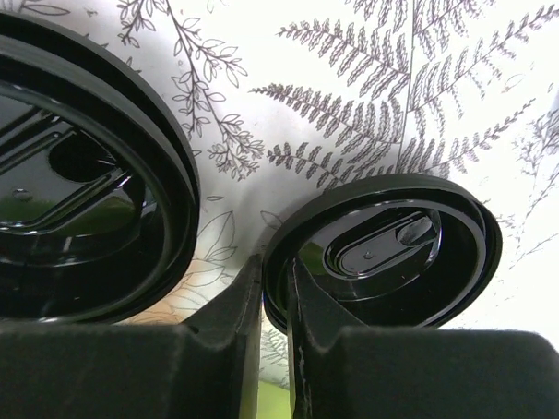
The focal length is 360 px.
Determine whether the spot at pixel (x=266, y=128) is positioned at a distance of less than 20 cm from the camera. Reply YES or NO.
YES
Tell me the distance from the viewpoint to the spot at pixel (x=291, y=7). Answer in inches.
Somewhere near 4.0 in.
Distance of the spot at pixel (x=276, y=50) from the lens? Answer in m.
Close to 0.108 m.
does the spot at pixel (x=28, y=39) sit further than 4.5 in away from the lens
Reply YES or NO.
NO
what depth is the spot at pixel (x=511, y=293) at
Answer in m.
Its depth is about 0.196 m.
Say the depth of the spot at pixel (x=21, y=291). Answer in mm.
110 mm or so.
